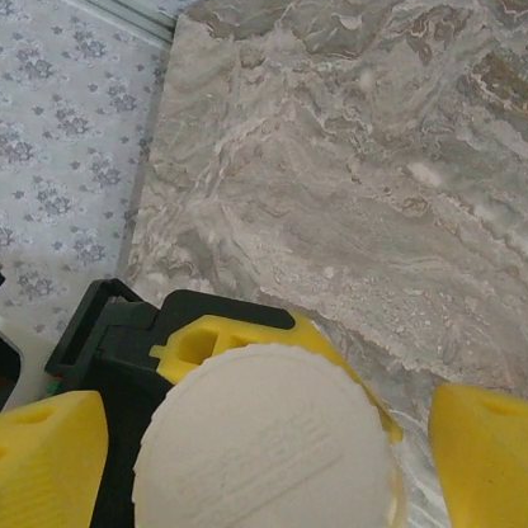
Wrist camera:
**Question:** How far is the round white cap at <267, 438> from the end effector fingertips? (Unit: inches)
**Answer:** 0.7 inches

